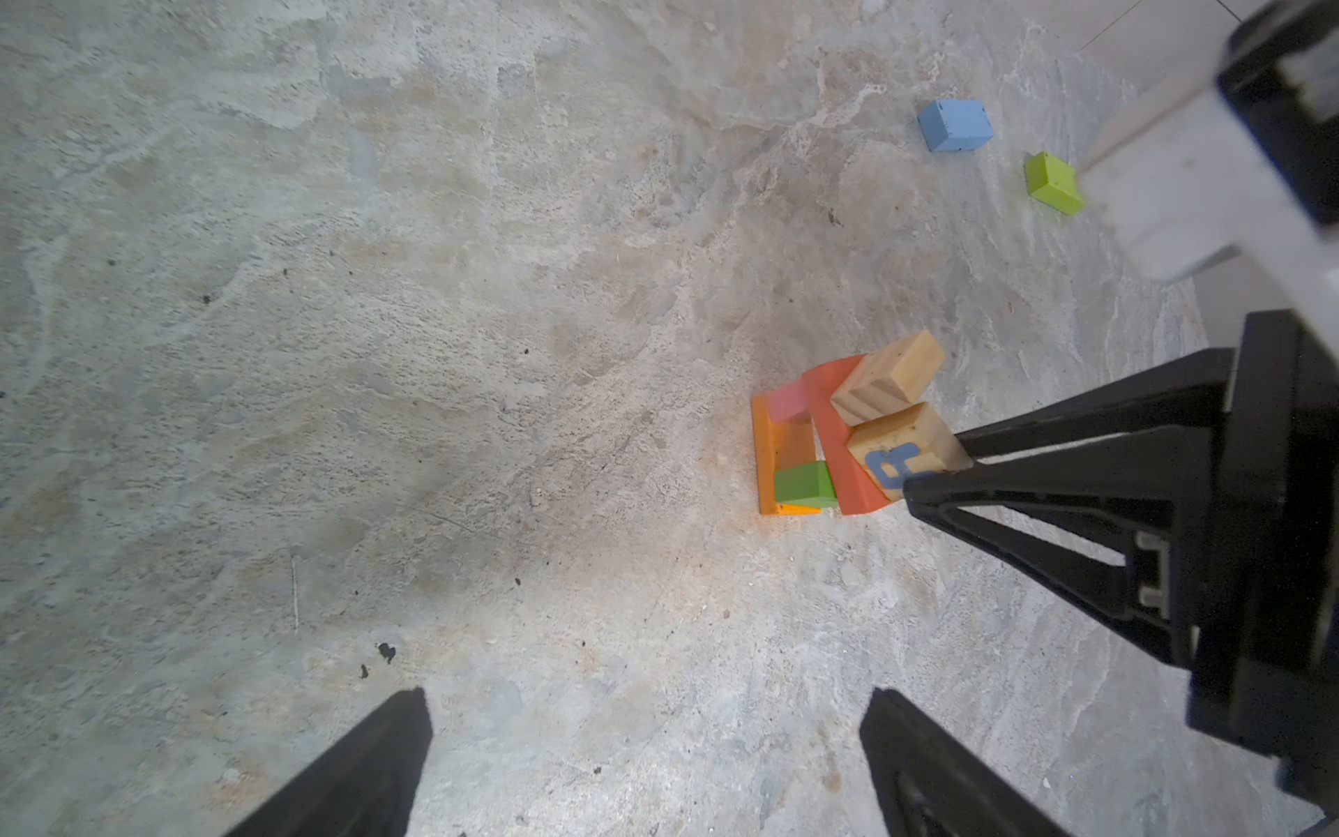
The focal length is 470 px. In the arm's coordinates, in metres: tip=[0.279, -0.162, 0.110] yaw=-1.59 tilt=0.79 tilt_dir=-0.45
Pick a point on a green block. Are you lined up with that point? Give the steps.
Green block: pixel (803, 483)
Where the gripper would land if it went straight down: (540, 642)
Offset right in the image ≈ 0.107 m
Offset up in the image ≈ 0.060 m
Image right, in the arm's axes = (cos(yaw), sin(yaw)) = (cos(-1.59), sin(-1.59)) = (-0.019, -1.000)
Image up, in the arm's axes = (-sin(yaw), cos(yaw)) = (1.000, -0.019)
Move = offset right × image right + offset up × image up = 0.107 × (-0.019, -1.000) + 0.060 × (1.000, -0.019) = (0.058, -0.108) m
Target = tip + move = (0.279, -0.162) + (0.058, -0.108) = (0.337, -0.270) m
Length of the move = √(0.058² + (-0.108)²) = 0.123 m
Lined up (within 0.02 m)? 0.123 ≥ 0.02, so no
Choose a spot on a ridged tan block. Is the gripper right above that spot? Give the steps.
Ridged tan block: pixel (888, 377)
Where the gripper would land if it went straight down: (540, 642)
Offset right in the image ≈ 0.099 m
Offset up in the image ≈ 0.086 m
Image right, in the arm's axes = (cos(yaw), sin(yaw)) = (cos(-1.59), sin(-1.59)) = (-0.019, -1.000)
Image up, in the arm's axes = (-sin(yaw), cos(yaw)) = (1.000, -0.019)
Move = offset right × image right + offset up × image up = 0.099 × (-0.019, -1.000) + 0.086 × (1.000, -0.019) = (0.084, -0.101) m
Target = tip + move = (0.279, -0.162) + (0.084, -0.101) = (0.363, -0.263) m
Length of the move = √(0.084² + (-0.101)²) = 0.131 m
Lined up (within 0.02 m)? 0.131 ≥ 0.02, so no
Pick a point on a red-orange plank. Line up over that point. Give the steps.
Red-orange plank: pixel (844, 457)
Where the gripper would land if it went straight down: (540, 642)
Offset right in the image ≈ 0.111 m
Offset up in the image ≈ 0.067 m
Image right, in the arm's axes = (cos(yaw), sin(yaw)) = (cos(-1.59), sin(-1.59)) = (-0.019, -1.000)
Image up, in the arm's axes = (-sin(yaw), cos(yaw)) = (1.000, -0.019)
Move = offset right × image right + offset up × image up = 0.111 × (-0.019, -1.000) + 0.067 × (1.000, -0.019) = (0.065, -0.112) m
Target = tip + move = (0.279, -0.162) + (0.065, -0.112) = (0.344, -0.274) m
Length of the move = √(0.065² + (-0.112)²) = 0.129 m
Lined up before moving (within 0.02 m)? 0.129 ≥ 0.02, so no
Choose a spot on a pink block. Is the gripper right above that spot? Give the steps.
Pink block: pixel (787, 400)
Where the gripper would land if it went straight down: (540, 642)
Offset right in the image ≈ 0.105 m
Offset up in the image ≈ 0.098 m
Image right, in the arm's axes = (cos(yaw), sin(yaw)) = (cos(-1.59), sin(-1.59)) = (-0.019, -1.000)
Image up, in the arm's axes = (-sin(yaw), cos(yaw)) = (1.000, -0.019)
Move = offset right × image right + offset up × image up = 0.105 × (-0.019, -1.000) + 0.098 × (1.000, -0.019) = (0.096, -0.107) m
Target = tip + move = (0.279, -0.162) + (0.096, -0.107) = (0.375, -0.269) m
Length of the move = √(0.096² + (-0.107)²) = 0.144 m
Lined up (within 0.02 m)? 0.144 ≥ 0.02, so no
